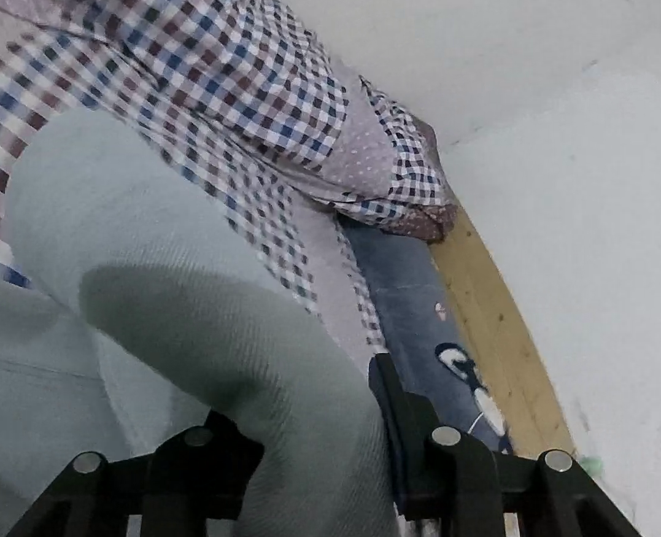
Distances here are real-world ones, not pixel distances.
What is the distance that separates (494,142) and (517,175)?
19.8 cm

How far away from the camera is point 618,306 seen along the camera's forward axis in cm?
100.6

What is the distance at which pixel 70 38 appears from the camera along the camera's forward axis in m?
0.390

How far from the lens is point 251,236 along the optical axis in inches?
24.94

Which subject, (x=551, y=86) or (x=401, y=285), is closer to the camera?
(x=401, y=285)

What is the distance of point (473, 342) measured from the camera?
1.190 metres

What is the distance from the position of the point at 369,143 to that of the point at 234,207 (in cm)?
46.5

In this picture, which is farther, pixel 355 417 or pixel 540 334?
pixel 540 334

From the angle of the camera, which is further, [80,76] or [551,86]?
[551,86]

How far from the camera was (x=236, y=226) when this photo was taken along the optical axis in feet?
1.973

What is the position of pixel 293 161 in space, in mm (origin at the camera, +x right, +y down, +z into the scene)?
(-83, -239, 815)

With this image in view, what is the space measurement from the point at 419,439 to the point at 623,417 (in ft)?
4.266

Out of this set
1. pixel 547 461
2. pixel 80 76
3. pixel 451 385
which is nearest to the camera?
pixel 547 461

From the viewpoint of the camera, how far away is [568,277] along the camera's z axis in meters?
1.136

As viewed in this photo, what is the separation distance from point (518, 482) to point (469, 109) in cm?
161.7

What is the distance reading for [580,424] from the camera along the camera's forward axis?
0.945m

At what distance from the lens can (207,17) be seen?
1.734 feet

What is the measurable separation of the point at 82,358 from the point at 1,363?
72 mm

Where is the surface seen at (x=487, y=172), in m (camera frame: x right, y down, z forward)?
(0.648, -0.394, 1.433)

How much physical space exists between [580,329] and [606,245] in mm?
325

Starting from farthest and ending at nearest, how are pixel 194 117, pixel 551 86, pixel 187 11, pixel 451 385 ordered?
pixel 551 86 → pixel 451 385 → pixel 194 117 → pixel 187 11

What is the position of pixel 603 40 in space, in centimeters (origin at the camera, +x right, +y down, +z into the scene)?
(128.4, -105.5, 117.0)

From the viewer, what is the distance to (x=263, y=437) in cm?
7.7
